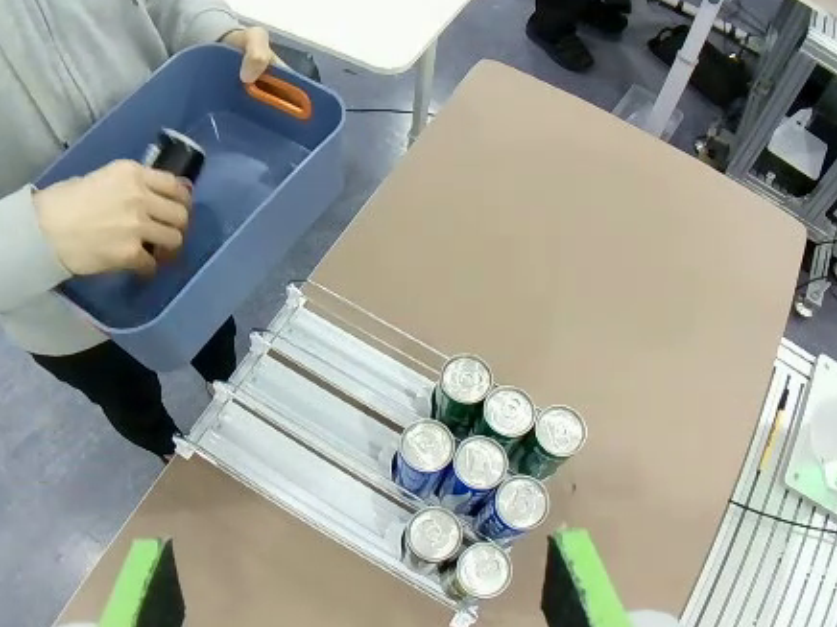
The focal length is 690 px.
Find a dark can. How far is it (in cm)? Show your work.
Location: (171, 158)
Edge pixels: (154, 145), (202, 166)
Span in pixels = sqrt((202 - 154)^2 + (166 - 145)^2) = 52 px
Physical span: about 4.5 cm
Depth = focal length * physical span / span in pixels = 690 * 4.5 / 52 = 59.7 cm
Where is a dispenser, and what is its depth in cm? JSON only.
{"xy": [304, 424], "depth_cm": 78.2}
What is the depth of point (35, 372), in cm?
175.3
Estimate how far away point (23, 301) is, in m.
0.483
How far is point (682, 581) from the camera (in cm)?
70.9
